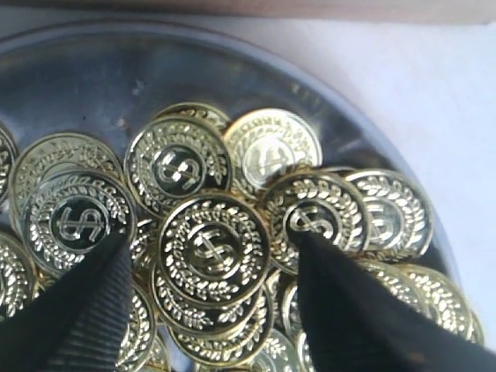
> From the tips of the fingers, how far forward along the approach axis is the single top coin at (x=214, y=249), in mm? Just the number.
5
